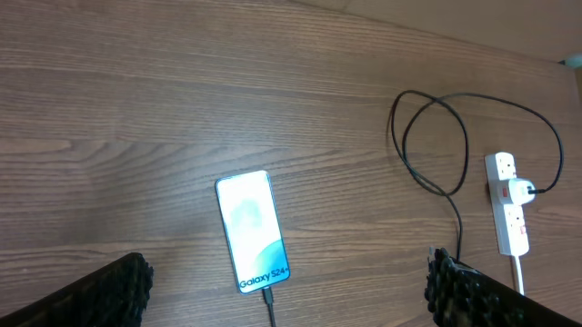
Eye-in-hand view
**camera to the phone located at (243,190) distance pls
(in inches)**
16.2 inches

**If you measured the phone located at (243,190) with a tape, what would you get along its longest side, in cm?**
15.8 centimeters

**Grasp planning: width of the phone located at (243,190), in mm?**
74 millimeters

